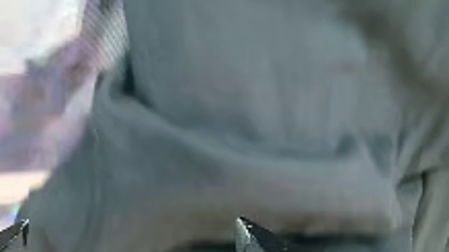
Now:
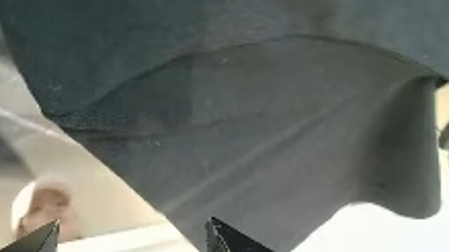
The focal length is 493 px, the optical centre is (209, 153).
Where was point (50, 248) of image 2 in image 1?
on the gripper
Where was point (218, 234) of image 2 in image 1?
on the gripper
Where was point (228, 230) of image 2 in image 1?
on the gripper
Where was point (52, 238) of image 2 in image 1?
on the gripper
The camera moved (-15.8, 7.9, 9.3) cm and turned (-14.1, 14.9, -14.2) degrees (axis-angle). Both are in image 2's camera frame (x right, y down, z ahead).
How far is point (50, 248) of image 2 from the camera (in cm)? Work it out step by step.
In image 1: it moves with the camera, so can't triangulate
Depth by eye ≈ 14.5 cm
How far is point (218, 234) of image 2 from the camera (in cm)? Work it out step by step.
In image 1: it moves with the camera, so can't triangulate
Depth by eye ≈ 14.9 cm
